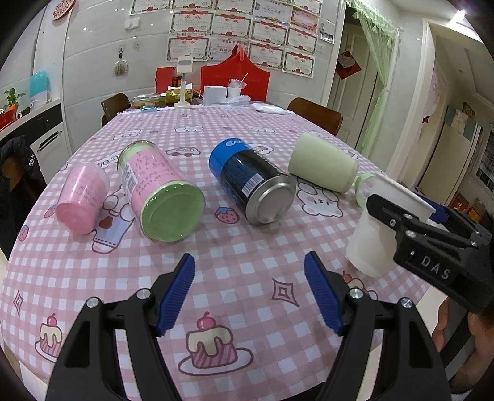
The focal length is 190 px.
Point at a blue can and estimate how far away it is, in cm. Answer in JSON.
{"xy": [263, 191], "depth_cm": 18.2}
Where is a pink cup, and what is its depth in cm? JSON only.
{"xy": [86, 187], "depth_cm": 15.6}
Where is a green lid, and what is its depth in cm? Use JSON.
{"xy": [170, 213], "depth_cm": 16.0}
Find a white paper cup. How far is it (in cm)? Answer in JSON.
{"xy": [371, 248], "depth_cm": 14.4}
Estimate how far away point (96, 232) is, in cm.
17.0
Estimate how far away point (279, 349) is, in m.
0.115
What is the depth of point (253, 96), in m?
1.047
